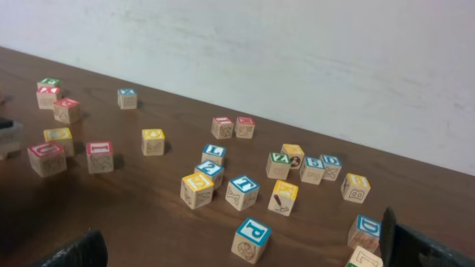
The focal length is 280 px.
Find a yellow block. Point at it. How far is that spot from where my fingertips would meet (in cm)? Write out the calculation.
Where the fingertips would meet: pixel (239, 253), depth ≈ 9.5 cm
Yellow block: pixel (285, 190), depth ≈ 36.1 cm
Forward = object depth - fingertip depth = 36.1 - 9.5 = 26.6 cm
Right of the fingertips ≈ 6.0 cm
Down from the fingertips ≈ 1.5 cm
Total distance = sqrt(forward^2 + right^2 + down^2) = sqrt(26.6^2 + 6.0^2 + 1.5^2) = 27.3 cm
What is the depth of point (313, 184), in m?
0.442
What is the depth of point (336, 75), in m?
0.555
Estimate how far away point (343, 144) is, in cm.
59.3
